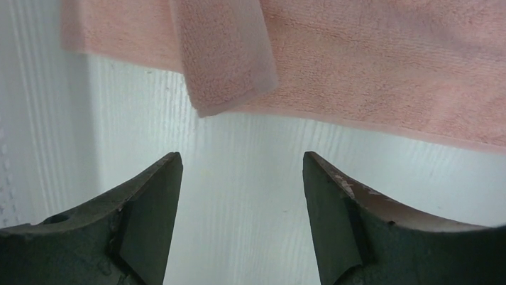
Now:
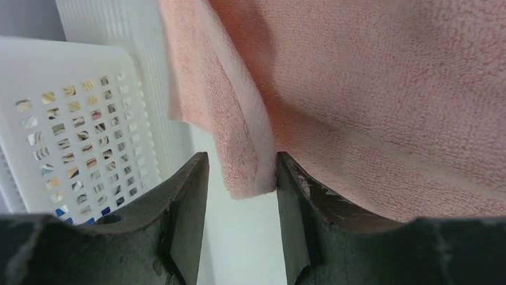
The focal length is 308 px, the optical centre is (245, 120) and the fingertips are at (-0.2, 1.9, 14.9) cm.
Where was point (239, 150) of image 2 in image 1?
[230, 59]
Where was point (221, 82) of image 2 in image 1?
out of view
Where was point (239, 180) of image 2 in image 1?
[232, 89]
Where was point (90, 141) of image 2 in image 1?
out of view
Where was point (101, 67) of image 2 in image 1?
out of view
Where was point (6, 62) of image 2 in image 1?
out of view
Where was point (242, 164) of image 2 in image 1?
[234, 72]
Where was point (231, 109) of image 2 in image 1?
[221, 18]
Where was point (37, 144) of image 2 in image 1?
out of view
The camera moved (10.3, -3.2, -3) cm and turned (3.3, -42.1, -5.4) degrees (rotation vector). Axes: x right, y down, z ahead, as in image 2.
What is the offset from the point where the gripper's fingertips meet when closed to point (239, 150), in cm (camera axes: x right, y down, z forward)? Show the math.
In image 1: (230, 59)
Lens distortion: small
Corrected for the turn = (230, 59) rotated by (-3.3, 42.1, 5.4) degrees = (503, 75)
Disparity in x = 503 − 239 = 264 px
Pixels from centre = 503 − 245 = 258 px
Depth = (focal length × move right − pixels from centre × move ahead) / disparity = (308 × 10.3 − 258 × (-3)) / 264 = (3172.4 − (-774)) / 264 = 3946.4 / 264 = 14.9 cm
Right of the camera = (x − centre x) × depth / focal length = (239 − 245) × 14.9 / 308 = -0.3 cm
Down from the camera = (y − centre y) × depth / focal length = (150 − 120) × 14.9 / 308 = 1.5 cm
Offset = (right, down, depth) − fingertips = (-0.3, 1.5, 14.9) − (-0.2, 1.9, 14.9) = (-0.1, -0.4, 0.0) cm
Between the fingers? yes
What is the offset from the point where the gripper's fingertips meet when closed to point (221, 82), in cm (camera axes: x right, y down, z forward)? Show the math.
In image 1: out of view, so can't triangulate
Estimated depth ≈ 15.4 cm
Right of the camera = (x − centre x) × depth / focal length = (221 − 245) × 15.4 / 308 = -1.2 cm
Down from the camera = (y − centre y) × depth / focal length = (82 − 120) × 15.4 / 308 = -1.9 cm
Offset = (right, down, depth) − fingertips = (-1.2, -1.9, 15.4) − (-0.2, 1.9, 14.9) = (-1.0, -3.8, 0.5) cm
Between the fingers? no
